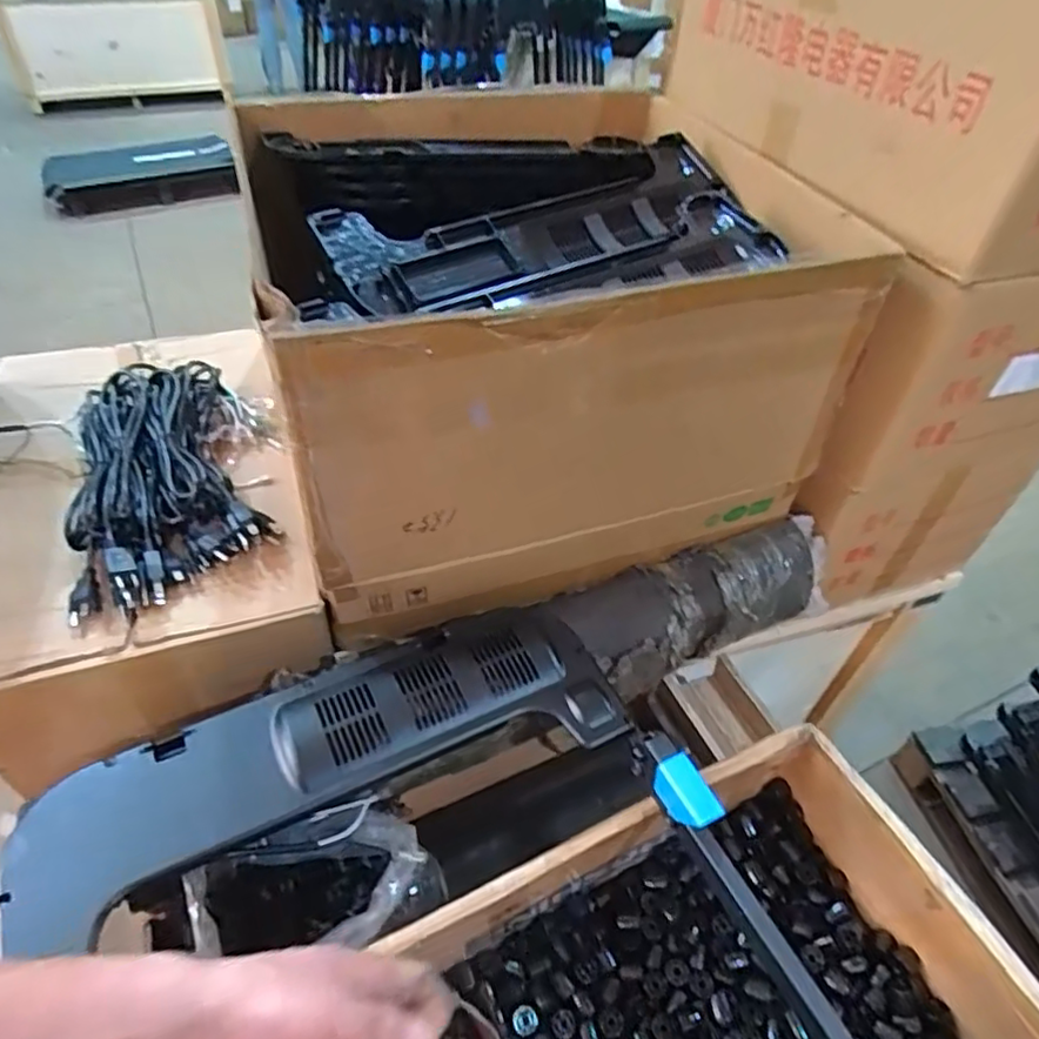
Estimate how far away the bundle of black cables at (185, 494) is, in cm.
76.4
